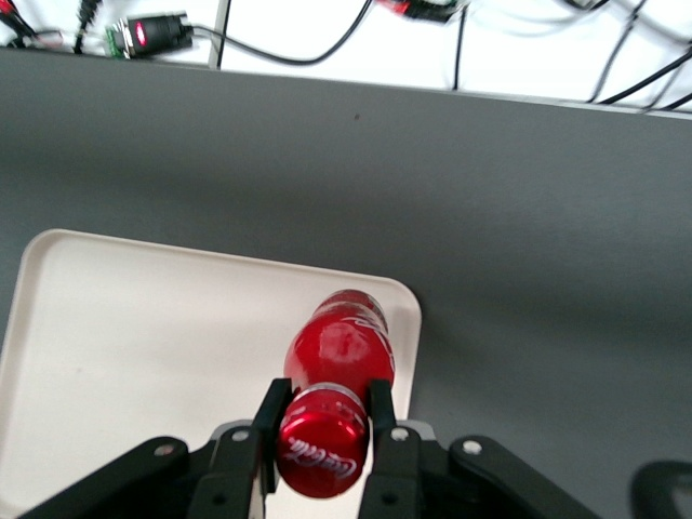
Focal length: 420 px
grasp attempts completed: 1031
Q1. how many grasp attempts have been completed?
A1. 1031 grasp attempts have been completed.

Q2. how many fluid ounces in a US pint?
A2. There are 16 US fluid ounces in a US pint.

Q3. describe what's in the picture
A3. A black gripper holds a red Coca-Cola bottle over a cream tray on a grey surface, with cables and small electronics along the top edge.

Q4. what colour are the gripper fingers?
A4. Black

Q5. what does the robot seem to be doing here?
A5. It seems to be picking up a bottle from a tray or placing it there.

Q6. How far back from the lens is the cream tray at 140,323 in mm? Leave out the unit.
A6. 393

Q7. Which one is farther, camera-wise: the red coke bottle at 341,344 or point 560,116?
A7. point 560,116

